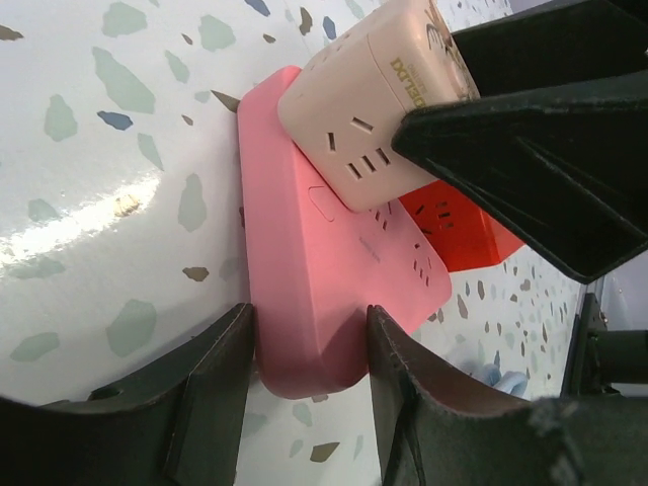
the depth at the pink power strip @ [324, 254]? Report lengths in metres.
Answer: ~0.144 metres
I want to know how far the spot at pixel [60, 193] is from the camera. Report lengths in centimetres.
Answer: ~12.5 centimetres
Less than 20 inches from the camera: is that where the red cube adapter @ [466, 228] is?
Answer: yes
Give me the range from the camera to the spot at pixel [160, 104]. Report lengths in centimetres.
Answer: ~15.5 centimetres
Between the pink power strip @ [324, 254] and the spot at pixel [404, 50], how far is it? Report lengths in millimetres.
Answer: ~71 millimetres
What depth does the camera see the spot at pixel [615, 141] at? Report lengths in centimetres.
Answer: ~10.5 centimetres
